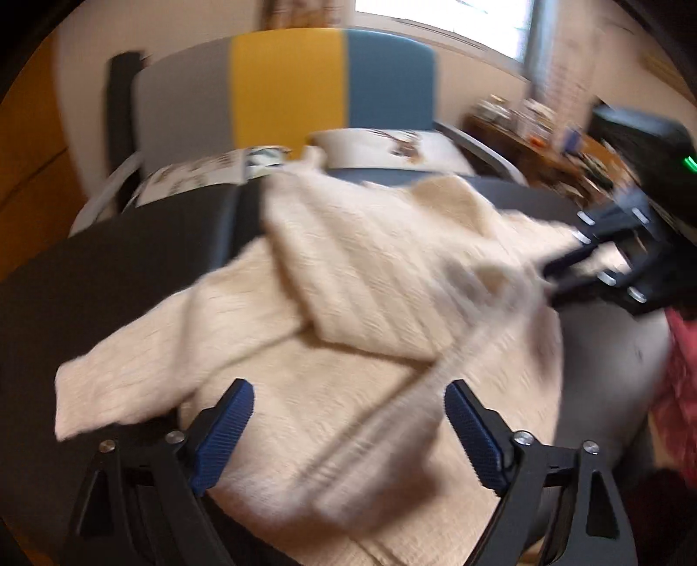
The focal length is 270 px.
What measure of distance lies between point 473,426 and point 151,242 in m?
0.40

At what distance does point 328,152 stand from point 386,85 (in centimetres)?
38.4

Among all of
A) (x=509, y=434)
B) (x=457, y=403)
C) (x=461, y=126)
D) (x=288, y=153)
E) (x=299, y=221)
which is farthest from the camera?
(x=461, y=126)

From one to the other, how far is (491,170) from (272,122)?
2.490ft

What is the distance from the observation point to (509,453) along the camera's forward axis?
6.2 centimetres

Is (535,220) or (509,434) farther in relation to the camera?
(535,220)

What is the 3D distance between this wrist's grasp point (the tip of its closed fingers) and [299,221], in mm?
132

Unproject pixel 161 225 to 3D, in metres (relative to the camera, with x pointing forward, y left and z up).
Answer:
(0.310, 0.271, 0.111)

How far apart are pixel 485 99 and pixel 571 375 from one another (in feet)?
5.22

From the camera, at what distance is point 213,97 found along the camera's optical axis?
24.56 inches

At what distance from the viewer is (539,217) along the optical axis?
0.41 meters

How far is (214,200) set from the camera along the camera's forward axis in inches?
13.67

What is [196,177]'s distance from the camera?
0.58m

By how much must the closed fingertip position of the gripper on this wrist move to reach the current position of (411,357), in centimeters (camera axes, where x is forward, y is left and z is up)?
(4.0, -4.2, -0.2)

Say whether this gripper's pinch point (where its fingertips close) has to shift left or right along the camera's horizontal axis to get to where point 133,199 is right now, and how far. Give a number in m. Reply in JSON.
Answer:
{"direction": "left", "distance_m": 0.613}

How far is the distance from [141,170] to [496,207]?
1.14 meters

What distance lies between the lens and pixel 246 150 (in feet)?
2.20

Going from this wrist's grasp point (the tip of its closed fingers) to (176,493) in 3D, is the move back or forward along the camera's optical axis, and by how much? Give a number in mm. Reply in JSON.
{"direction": "back", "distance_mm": 86}

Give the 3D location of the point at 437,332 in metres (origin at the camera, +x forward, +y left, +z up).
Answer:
(0.171, -0.060, -0.021)

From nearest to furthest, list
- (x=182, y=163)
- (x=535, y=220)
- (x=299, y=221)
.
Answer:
(x=299, y=221), (x=535, y=220), (x=182, y=163)

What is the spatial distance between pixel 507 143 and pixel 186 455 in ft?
5.45

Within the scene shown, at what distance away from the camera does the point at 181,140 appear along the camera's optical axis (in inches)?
27.09

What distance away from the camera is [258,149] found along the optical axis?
67.9cm

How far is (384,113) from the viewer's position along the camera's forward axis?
804 millimetres

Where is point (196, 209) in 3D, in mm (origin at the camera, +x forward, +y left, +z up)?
(333, 223, 136)

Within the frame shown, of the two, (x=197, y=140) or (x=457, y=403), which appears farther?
(x=197, y=140)
